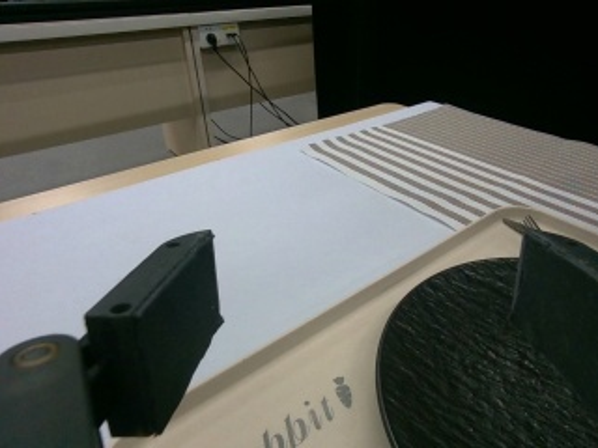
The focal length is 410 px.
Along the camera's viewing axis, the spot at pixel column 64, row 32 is 116.6cm out.
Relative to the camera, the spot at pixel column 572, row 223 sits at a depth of 34.9cm.
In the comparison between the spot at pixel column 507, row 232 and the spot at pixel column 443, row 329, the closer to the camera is the spot at pixel column 443, row 329.
